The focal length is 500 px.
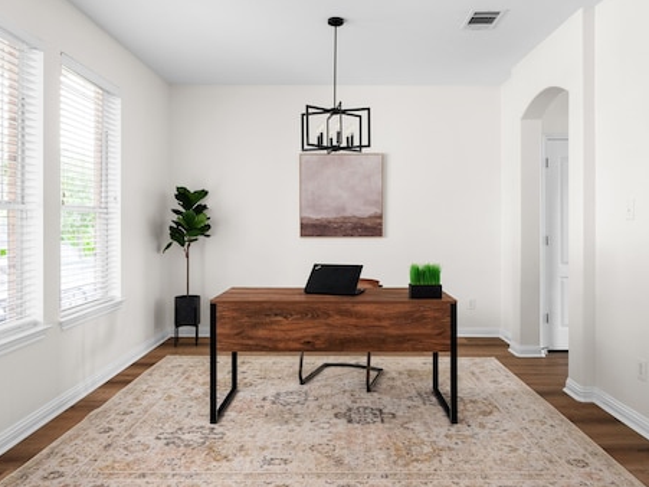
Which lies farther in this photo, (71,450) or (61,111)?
(61,111)

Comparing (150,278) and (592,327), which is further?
(150,278)

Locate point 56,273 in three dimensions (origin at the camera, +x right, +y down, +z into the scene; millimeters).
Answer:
(-1763, 190, 3377)

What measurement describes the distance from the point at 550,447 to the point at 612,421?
68cm

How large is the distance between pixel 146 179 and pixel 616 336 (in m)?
4.23

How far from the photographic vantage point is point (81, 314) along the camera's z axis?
3.68m

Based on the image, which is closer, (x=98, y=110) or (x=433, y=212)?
(x=98, y=110)

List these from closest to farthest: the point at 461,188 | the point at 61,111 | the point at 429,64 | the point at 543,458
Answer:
the point at 543,458
the point at 61,111
the point at 429,64
the point at 461,188

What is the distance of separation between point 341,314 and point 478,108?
351cm

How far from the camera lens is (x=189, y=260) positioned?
558cm

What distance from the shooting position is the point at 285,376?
4120mm

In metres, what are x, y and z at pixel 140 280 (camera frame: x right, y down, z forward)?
(-1.75, 0.34, 4.86)

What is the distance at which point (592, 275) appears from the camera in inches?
138

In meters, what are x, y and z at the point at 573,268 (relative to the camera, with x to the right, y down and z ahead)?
(1.82, 0.18, 3.62)

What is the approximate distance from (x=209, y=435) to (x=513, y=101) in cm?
416

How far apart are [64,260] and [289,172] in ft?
8.59

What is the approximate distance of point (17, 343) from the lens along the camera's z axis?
294 cm

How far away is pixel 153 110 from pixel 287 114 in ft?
4.58

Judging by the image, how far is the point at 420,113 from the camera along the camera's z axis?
18.1ft

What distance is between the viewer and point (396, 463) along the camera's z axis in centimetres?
259

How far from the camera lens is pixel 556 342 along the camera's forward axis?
5028mm

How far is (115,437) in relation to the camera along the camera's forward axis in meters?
2.98

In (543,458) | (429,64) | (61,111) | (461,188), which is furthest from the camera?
(461,188)
